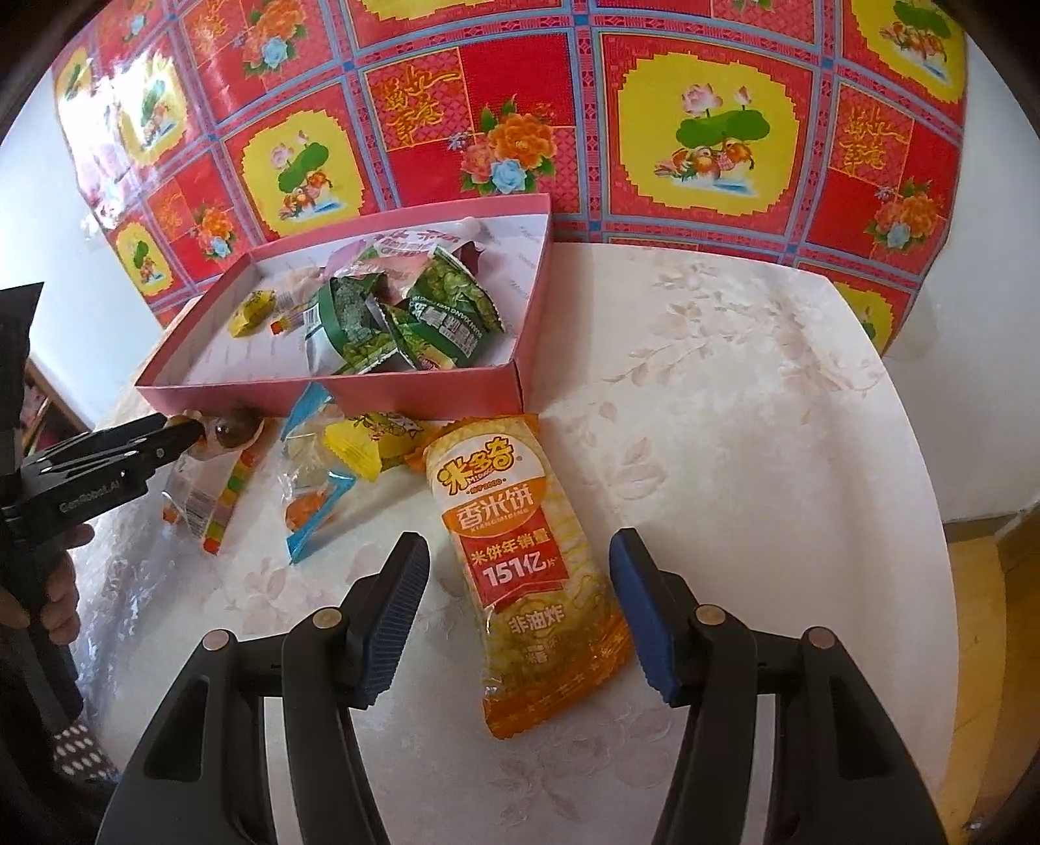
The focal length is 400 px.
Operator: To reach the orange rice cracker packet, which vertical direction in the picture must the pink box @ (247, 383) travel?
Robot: down
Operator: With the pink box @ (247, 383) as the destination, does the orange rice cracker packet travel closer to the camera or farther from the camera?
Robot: farther
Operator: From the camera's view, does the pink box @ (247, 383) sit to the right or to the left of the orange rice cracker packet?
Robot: left
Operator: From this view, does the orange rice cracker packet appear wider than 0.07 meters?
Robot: No
